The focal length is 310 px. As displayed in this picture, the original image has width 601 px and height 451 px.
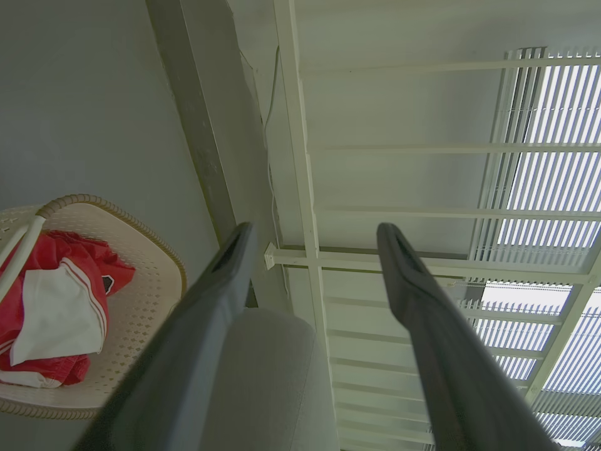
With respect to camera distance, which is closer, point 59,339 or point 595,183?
point 59,339

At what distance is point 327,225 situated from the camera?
3.987 feet

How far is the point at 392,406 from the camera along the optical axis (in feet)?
4.792

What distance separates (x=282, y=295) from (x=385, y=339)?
450 millimetres

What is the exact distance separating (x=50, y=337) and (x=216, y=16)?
0.729 meters

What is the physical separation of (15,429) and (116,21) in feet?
2.158

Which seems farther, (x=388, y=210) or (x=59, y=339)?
(x=388, y=210)

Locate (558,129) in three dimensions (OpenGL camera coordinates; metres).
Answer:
(0.679, 0.253, -0.765)

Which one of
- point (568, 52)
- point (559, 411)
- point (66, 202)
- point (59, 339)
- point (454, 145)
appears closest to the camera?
point (66, 202)

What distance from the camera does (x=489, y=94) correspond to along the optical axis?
2.780 feet

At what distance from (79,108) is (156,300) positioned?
1.098 feet

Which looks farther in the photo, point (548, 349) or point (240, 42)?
point (548, 349)

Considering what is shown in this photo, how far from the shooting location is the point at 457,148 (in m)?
0.906

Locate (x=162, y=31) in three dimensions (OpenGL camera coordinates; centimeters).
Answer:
(-28.5, 40.0, -60.9)

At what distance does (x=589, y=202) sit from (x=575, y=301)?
32.1 centimetres

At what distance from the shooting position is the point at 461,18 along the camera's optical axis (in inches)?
28.11

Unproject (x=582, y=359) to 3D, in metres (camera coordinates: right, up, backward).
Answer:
(1.133, -0.540, -1.175)

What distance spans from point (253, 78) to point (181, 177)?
1.348ft

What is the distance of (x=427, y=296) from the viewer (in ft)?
0.238

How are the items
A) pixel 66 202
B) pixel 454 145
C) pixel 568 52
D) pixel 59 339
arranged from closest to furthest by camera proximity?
pixel 66 202 < pixel 59 339 < pixel 568 52 < pixel 454 145

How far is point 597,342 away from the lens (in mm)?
1120

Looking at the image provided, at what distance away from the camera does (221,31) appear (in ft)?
2.401

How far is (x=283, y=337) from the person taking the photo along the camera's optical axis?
0.720 metres
